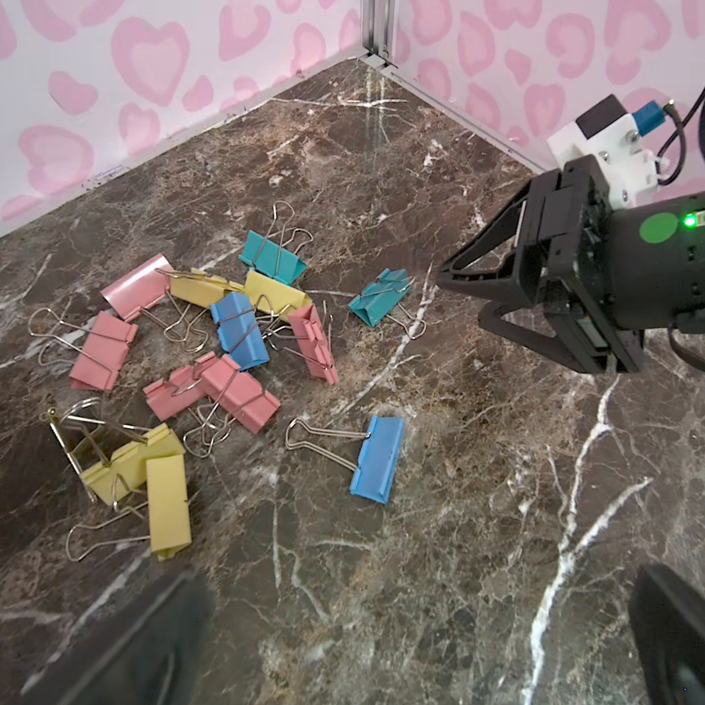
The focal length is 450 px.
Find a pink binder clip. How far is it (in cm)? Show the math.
Location: (236, 391)
Opposite edges: (209, 367), (269, 419)
Apparent size = √((269 - 209)² + (419 - 367)²) = 79 px
True size ≈ 5.1 cm
Depth = focal length × true size / apparent size = 450 × 5.1 / 79 = 29.1 cm
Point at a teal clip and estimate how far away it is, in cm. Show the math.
Location: (387, 291)
Opposite edges: (360, 317), (405, 270)
Apparent size = √((405 - 360)² + (317 - 270)²) = 65 px
True size ≈ 5.5 cm
Depth = focal length × true size / apparent size = 450 × 5.5 / 65 = 38.1 cm
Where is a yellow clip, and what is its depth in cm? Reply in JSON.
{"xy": [169, 499], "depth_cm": 26.1}
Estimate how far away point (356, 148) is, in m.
0.47
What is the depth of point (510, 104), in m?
0.56
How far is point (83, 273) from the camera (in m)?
0.36
